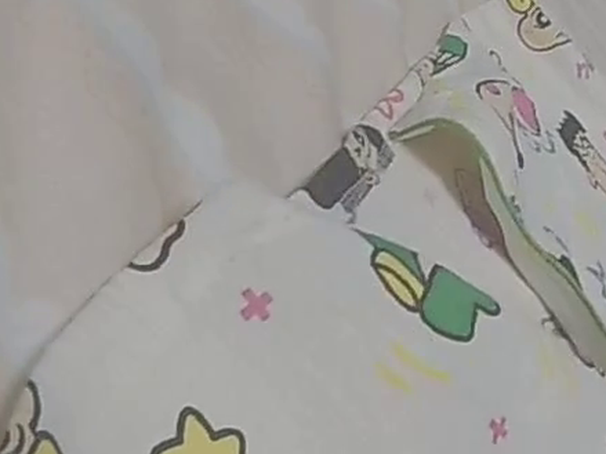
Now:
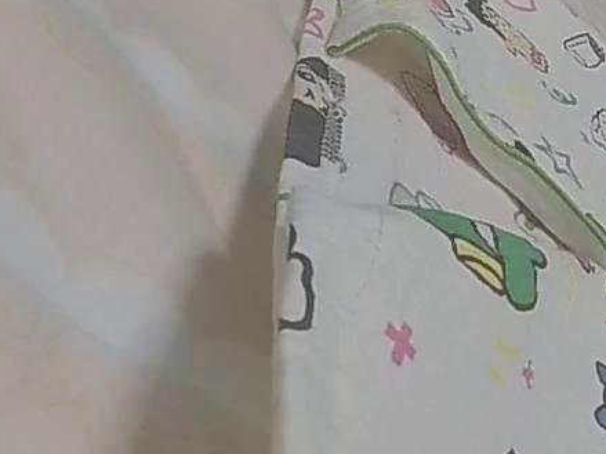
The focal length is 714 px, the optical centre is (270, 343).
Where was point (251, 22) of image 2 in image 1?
[308, 108]
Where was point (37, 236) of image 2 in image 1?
out of view
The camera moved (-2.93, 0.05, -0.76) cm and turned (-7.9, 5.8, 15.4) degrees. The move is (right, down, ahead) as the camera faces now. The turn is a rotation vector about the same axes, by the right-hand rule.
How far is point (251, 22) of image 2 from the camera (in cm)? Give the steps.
Match in image 1: (308, 108)
Lens distortion: too large to triangulate
Depth by eye: about 22.1 cm
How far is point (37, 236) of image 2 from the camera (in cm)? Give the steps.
Match in image 1: out of view, so can't triangulate
Depth by eye: about 14.1 cm
